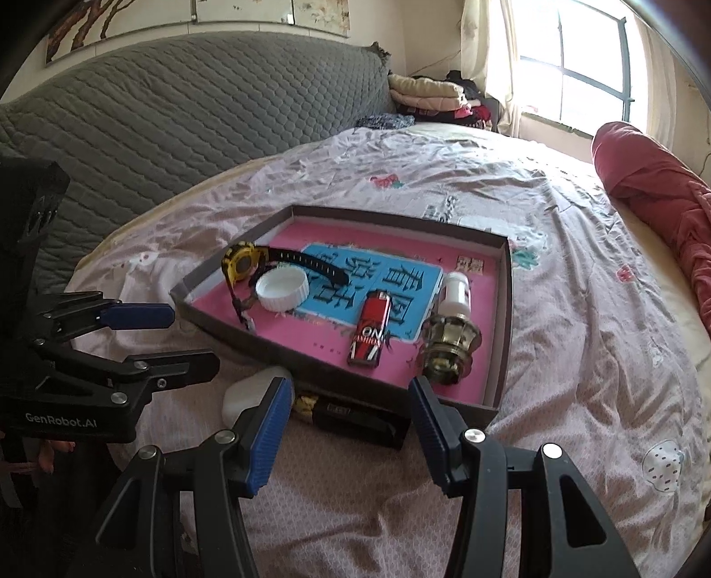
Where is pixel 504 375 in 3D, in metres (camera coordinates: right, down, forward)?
(0.089, 0.050, 0.140)

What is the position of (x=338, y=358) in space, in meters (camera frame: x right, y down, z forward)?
(-0.013, 0.051, 0.198)

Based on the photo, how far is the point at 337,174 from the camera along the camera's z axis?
578 millimetres

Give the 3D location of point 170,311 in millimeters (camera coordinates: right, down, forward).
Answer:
(-138, 14, 172)

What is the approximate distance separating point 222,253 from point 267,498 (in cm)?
26.3

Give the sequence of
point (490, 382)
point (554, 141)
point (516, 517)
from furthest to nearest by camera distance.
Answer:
point (554, 141), point (490, 382), point (516, 517)

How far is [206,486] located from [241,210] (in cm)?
46.5

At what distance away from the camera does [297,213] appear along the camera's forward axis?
0.391 meters

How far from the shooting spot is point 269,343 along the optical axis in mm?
176

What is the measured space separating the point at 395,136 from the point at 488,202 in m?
0.591

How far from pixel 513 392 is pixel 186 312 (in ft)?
0.944

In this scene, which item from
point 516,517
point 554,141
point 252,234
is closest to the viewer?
point 516,517

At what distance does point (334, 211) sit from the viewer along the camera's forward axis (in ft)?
1.199

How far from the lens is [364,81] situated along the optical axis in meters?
1.237

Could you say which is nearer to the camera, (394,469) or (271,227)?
(394,469)

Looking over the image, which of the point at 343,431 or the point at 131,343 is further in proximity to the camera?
the point at 131,343

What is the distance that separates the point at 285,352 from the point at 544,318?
9.02 inches

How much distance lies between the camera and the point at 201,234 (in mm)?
377

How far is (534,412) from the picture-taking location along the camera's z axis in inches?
5.46

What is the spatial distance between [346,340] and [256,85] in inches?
38.81

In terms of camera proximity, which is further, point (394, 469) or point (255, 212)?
point (255, 212)

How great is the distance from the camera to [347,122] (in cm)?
119.6

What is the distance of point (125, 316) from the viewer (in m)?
0.141
